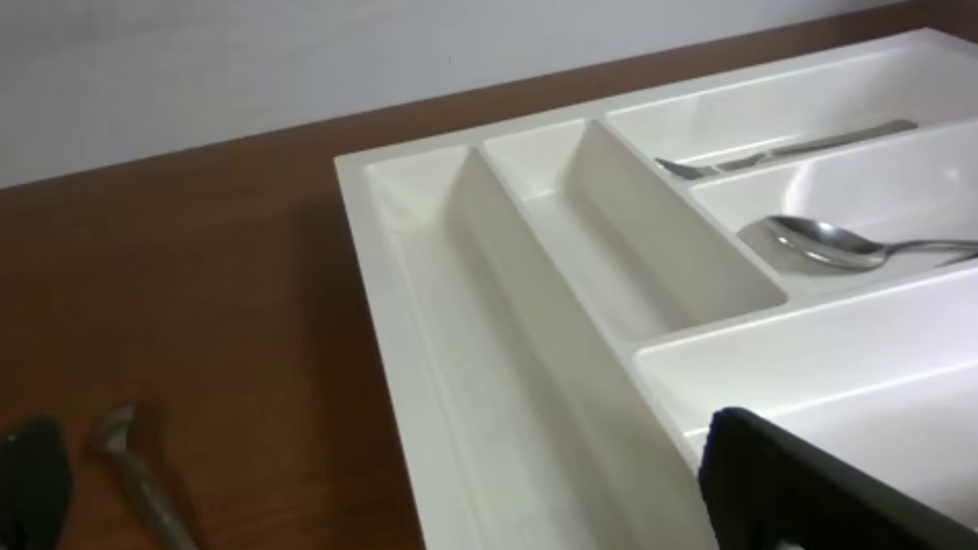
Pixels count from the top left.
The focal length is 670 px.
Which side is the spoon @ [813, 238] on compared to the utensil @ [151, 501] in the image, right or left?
right
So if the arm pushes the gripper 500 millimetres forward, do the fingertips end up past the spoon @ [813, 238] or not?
yes
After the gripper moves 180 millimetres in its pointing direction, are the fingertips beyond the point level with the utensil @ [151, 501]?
yes
